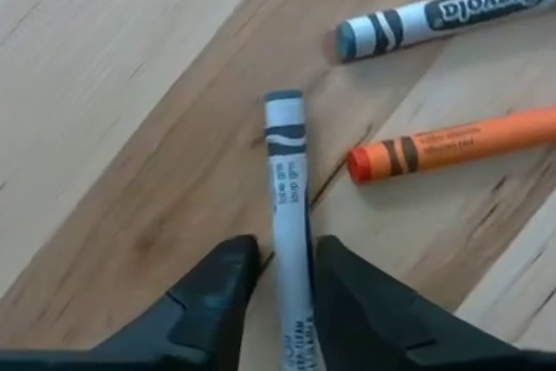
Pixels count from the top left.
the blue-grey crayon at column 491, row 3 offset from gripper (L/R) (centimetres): right by 3.9
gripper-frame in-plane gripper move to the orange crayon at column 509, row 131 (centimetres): right by 4.3, up by 3.4
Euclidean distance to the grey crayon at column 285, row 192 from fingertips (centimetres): 2.6
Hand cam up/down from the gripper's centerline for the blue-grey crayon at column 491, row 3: up
